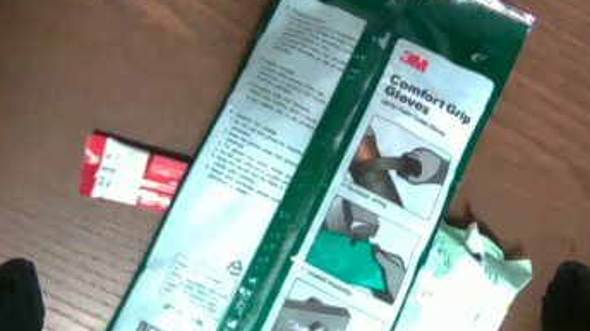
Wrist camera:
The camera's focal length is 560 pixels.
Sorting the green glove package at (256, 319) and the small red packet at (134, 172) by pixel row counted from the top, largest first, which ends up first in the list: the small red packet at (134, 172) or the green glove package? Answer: The green glove package
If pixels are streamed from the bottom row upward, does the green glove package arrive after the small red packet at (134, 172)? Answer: No
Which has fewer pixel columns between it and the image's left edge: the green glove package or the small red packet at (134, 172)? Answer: The small red packet
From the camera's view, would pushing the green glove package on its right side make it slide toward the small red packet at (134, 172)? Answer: Yes
